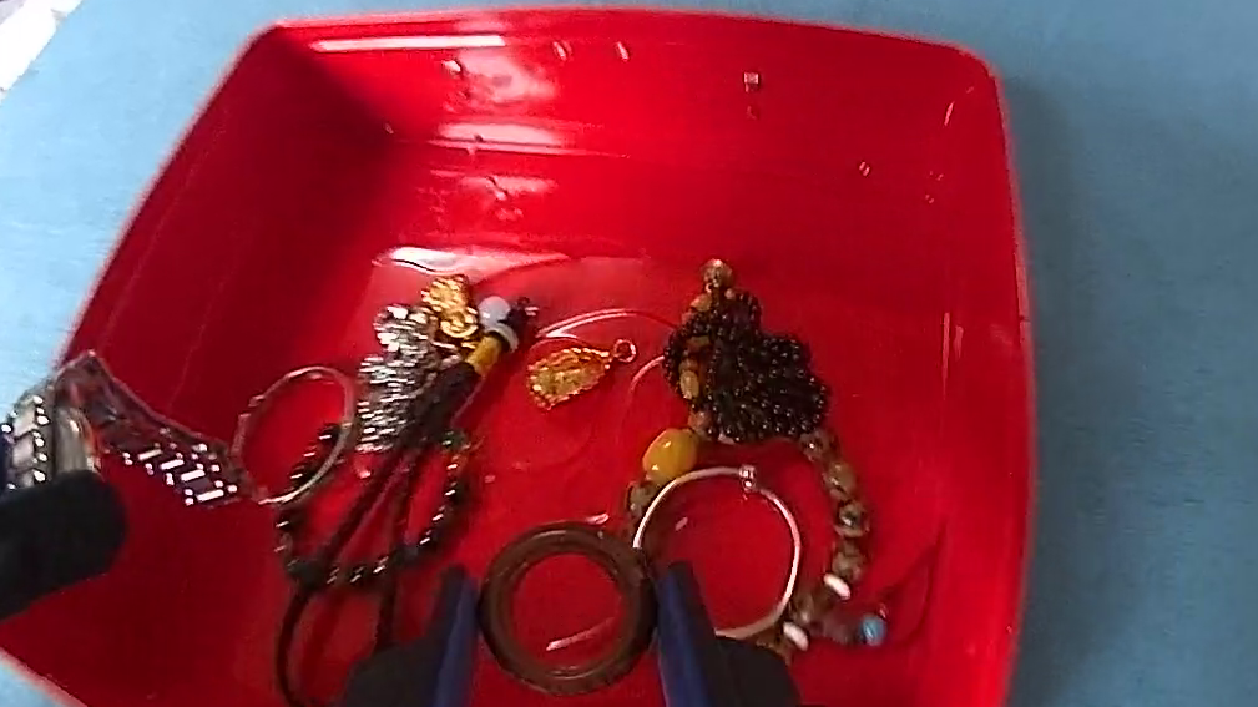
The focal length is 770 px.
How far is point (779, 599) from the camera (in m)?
0.19
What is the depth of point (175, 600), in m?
0.22
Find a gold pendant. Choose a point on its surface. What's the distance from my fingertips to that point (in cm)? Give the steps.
Where the fingertips would meet: at (571, 602), depth ≈ 12.9 cm
Gold pendant: at (562, 375), depth ≈ 22.6 cm
Forward = object depth - fingertip depth = 22.6 - 12.9 = 9.7 cm
Right of the fingertips ≈ -0.2 cm
Down from the fingertips ≈ -4.1 cm
Distance = √(forward² + right² + down²) = √(9.7² + (-0.2)² + (-4.1)²) = 10.5 cm
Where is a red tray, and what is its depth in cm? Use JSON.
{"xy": [576, 161], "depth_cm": 26.8}
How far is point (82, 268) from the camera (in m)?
0.30
